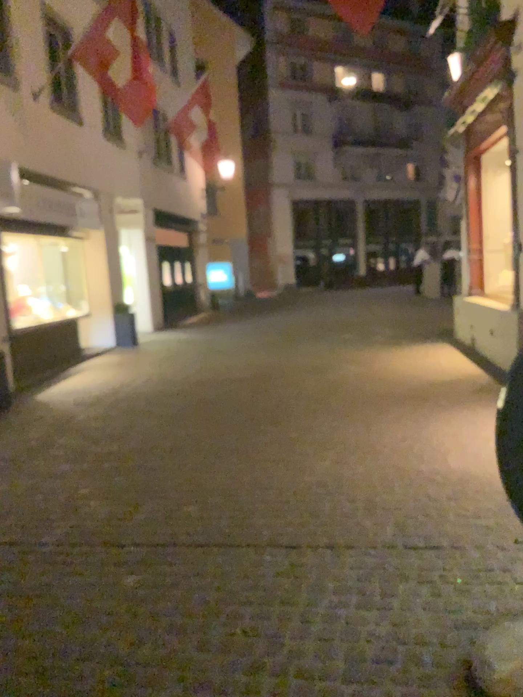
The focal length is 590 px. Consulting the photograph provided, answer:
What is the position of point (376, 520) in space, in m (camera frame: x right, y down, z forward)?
(0.64, 1.00, 3.29)

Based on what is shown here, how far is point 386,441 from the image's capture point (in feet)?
14.9

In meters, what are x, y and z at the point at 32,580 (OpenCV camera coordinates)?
(-1.19, 1.25, 3.10)

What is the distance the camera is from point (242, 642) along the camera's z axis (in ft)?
7.81

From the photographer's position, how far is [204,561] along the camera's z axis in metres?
3.07

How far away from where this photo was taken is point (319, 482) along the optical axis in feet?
13.0

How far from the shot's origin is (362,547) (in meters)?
3.01

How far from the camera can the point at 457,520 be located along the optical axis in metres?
3.16

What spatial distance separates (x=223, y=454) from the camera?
15.6 feet

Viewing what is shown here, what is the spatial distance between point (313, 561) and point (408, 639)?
0.73 meters

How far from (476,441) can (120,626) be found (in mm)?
2778

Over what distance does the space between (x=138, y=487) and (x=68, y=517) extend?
1.80 ft

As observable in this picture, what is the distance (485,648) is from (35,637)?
1.87m

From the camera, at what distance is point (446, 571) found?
2.68 meters

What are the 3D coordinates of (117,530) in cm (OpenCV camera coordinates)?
(-86, 115, 356)

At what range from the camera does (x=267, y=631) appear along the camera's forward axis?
2422 millimetres
